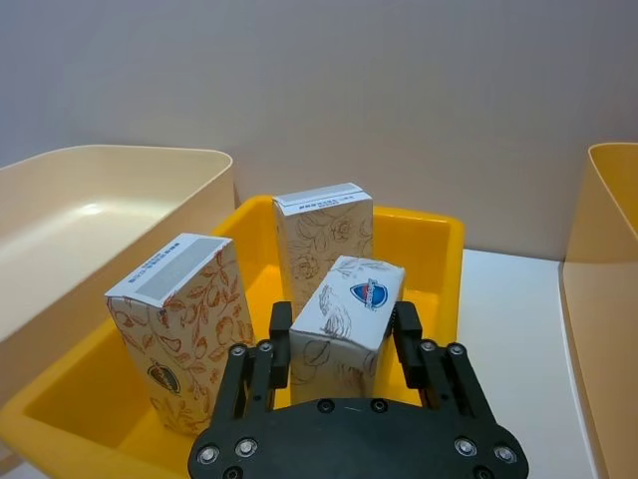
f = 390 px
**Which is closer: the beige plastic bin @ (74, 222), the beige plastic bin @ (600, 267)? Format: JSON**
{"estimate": "beige plastic bin @ (600, 267)"}

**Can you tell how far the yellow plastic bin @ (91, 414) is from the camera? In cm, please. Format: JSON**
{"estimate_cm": 19.5}

